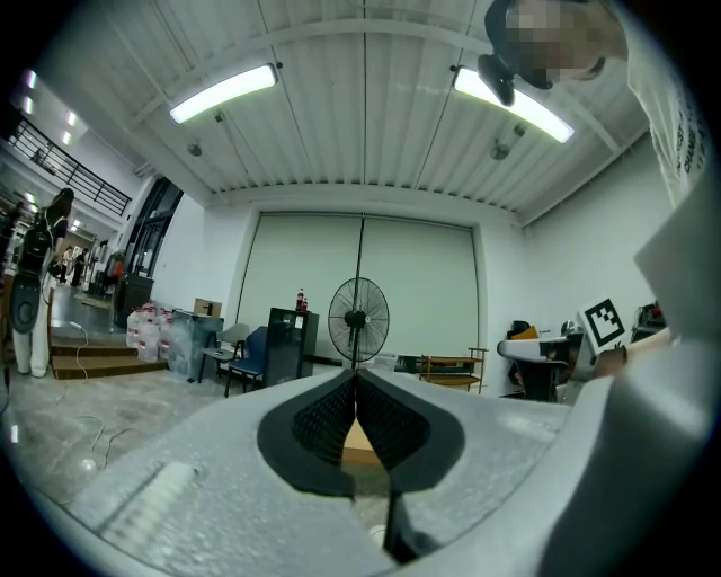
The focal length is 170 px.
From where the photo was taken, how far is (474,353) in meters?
1.885

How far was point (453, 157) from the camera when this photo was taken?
61.54 inches

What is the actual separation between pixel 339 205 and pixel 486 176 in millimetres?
2085

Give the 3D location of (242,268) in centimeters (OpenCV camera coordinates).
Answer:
(-173.9, -26.6, 233.8)

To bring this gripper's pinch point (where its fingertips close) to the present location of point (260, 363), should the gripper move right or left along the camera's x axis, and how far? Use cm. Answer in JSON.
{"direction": "left", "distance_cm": 105.5}

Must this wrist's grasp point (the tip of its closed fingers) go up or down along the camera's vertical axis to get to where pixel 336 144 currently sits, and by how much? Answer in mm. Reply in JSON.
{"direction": "up", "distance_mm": 1704}

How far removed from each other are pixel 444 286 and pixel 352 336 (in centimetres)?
149.6

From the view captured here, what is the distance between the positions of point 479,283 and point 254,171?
12.097 ft

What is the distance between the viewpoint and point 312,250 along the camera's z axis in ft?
7.912

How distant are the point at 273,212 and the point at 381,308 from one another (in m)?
2.401

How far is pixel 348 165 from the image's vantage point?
6.383 feet

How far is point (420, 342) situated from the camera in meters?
2.078

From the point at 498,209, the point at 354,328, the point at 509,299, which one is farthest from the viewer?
the point at 498,209

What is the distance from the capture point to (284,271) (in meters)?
2.365

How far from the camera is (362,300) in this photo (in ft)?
5.241

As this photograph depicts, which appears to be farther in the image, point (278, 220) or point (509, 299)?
point (278, 220)

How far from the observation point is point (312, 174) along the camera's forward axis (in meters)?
2.132

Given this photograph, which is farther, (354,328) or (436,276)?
(436,276)

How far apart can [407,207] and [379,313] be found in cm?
162.1

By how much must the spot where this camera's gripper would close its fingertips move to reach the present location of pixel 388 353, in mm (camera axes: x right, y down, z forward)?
(406, 813, 1972)

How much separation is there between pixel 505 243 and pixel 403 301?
6.221ft

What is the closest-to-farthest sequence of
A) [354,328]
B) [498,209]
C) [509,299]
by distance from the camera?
[354,328], [509,299], [498,209]

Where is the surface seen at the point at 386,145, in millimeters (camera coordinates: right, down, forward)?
(355, -1599, 1601)

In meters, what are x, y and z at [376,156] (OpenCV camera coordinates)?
(0.255, -1.578, 1.762)

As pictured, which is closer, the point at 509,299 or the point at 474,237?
the point at 509,299

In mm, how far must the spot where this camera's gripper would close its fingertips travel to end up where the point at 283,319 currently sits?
1555

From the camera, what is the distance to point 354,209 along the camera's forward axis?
2398 millimetres
